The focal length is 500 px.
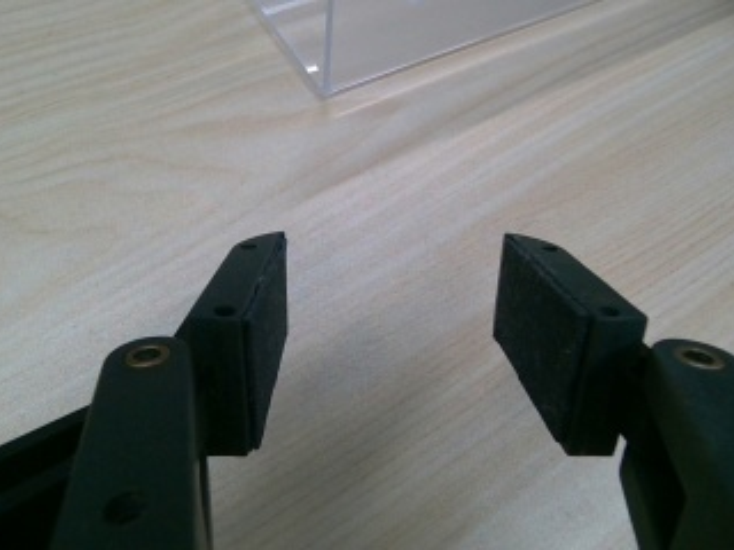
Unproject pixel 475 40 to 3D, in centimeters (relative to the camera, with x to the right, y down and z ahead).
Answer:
(4.2, -9.1, 19.2)

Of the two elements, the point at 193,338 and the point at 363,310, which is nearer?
the point at 193,338

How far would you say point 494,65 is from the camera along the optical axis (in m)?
0.19

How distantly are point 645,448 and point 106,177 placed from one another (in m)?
0.15

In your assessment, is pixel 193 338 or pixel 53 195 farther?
pixel 53 195

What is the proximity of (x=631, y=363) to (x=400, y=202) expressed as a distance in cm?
9.3

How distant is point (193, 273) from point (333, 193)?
0.157ft

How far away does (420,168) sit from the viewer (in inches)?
6.36

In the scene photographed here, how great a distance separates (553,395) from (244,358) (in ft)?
0.16

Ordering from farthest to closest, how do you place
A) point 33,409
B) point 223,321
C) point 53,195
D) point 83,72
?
point 83,72
point 53,195
point 33,409
point 223,321

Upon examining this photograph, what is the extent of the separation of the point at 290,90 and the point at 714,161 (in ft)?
0.50

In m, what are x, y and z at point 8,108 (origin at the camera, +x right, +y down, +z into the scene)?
(-0.113, -0.052, 0.154)

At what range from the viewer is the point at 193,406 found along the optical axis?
0.06 meters

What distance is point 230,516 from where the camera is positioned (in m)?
0.11

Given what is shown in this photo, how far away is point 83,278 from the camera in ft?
0.43

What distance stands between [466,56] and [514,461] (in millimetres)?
145

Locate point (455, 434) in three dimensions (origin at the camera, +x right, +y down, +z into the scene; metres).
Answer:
(0.022, 0.040, 0.124)

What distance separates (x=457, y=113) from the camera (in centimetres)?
17.5

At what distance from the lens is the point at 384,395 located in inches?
4.98

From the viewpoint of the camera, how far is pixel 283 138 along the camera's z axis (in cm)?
16.1

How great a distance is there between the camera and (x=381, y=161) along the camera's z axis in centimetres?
16.1

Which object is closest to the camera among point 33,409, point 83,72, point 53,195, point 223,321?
point 223,321

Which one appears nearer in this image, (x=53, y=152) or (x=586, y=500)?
(x=586, y=500)
